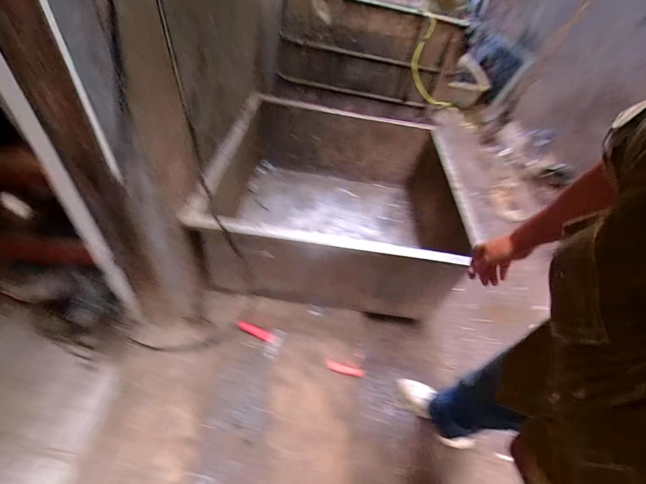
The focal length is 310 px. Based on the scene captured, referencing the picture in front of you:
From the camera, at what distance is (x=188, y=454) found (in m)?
0.934

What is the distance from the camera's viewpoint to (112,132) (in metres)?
0.667

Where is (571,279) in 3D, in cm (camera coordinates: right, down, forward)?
(20.2, 3.1, 25.4)

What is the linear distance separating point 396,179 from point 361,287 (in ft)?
3.231

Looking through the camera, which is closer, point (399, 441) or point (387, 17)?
point (399, 441)

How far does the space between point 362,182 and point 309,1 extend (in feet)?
3.252

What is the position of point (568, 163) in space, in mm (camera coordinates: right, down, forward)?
(1790, -574, 2274)

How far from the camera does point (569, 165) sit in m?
2.273

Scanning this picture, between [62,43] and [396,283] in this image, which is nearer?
[62,43]

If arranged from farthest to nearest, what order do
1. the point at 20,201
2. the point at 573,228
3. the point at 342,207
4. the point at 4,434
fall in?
the point at 342,207
the point at 20,201
the point at 4,434
the point at 573,228

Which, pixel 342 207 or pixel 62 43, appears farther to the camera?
pixel 342 207

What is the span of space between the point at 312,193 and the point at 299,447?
1194mm

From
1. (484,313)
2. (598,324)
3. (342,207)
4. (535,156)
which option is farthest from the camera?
(535,156)

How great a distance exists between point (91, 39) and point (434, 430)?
138.6 cm

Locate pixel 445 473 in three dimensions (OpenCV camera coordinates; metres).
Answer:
(0.391, 0.737, 0.994)

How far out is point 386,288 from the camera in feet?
3.766

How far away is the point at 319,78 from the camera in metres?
2.017

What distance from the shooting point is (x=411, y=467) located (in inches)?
39.10

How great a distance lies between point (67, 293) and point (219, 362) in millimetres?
664

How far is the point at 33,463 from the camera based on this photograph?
937mm

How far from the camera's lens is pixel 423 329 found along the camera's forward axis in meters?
1.328

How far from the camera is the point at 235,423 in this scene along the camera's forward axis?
3.271 feet

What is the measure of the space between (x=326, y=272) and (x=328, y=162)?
937mm
